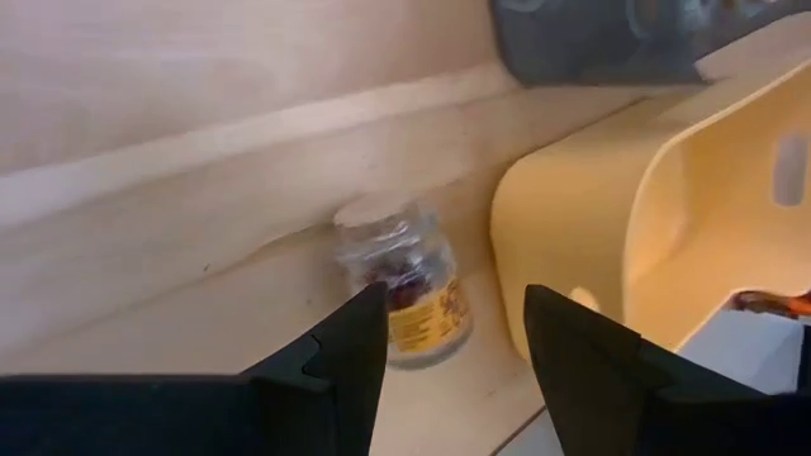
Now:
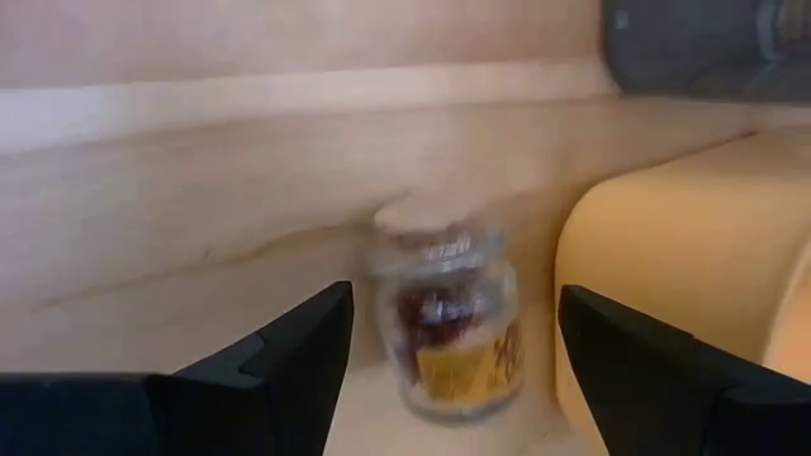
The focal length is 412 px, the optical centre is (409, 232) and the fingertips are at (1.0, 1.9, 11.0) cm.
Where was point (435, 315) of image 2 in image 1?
[391, 284]
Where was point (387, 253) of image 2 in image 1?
[348, 244]
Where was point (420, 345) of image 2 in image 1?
[384, 309]
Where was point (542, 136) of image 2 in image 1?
[462, 132]
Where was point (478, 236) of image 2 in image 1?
[413, 220]
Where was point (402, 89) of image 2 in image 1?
[340, 114]
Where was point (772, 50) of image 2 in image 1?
[639, 28]
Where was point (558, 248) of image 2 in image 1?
[491, 216]
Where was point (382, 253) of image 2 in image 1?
[344, 245]
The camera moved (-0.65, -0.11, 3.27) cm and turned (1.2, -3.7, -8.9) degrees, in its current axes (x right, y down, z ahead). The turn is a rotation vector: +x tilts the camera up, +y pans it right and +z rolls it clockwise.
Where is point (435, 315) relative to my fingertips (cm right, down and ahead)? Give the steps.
Match in image 1: (391, 284)
Lens distortion: small
With the camera's turn undone = (391, 284) rotated by (-1.2, 3.7, 8.9) degrees = (409, 291)
Disparity in x = 409 − 435 = -26 px
Pixels from centre = 409 − 409 = 0 px
Depth = (focal length × move right − pixels from centre × move ahead) ÷ disparity = (412 × (-0.65) − 0 × 3.27) ÷ (-26) = (-267.8 − 0) ÷ (-26) = -267.8 ÷ (-26) = 10.3 cm
Right of the camera = (x − centre x) × depth ÷ focal length = (435 − 409) × 10.3 ÷ 412 = 0.7 cm
Down from the camera = (y − centre y) × depth ÷ focal length = (315 − 232) × 10.3 ÷ 412 = 2.1 cm
From the fingertips = (right, down, depth) − fingertips = (0.7, 2.1, 10.3) − (1.0, 1.9, 11.0) = (-0.3, 0.2, -0.7) cm
Is that point where the fingertips would close? yes
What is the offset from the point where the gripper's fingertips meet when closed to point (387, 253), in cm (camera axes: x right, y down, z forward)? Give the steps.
Match in image 1: (348, 244)
Lens distortion: small
With the camera's turn undone = (348, 244) rotated by (-1.2, 3.7, 8.9) degrees = (373, 245)
Disparity in x = 373 − 387 = -14 px
Pixels from centre = 373 − 409 = -36 px
Depth = (focal length × move right − pixels from centre × move ahead) ÷ disparity = (412 × (-0.65) − (-36) × 3.27) ÷ (-14) = (-267.8 − (-117.72)) ÷ (-14) = -150.08 ÷ (-14) = 10.7 cm
Right of the camera = (x − centre x) × depth ÷ focal length = (387 − 409) × 10.7 ÷ 412 = -0.6 cm
Down from the camera = (y − centre y) × depth ÷ focal length = (253 − 232) × 10.7 ÷ 412 = 0.5 cm
From the fingertips = (right, down, depth) − fingertips = (-0.6, 0.5, 10.7) − (1.0, 1.9, 11.0) = (-1.6, -1.4, -0.3) cm
Is that point where the fingertips would close? maybe
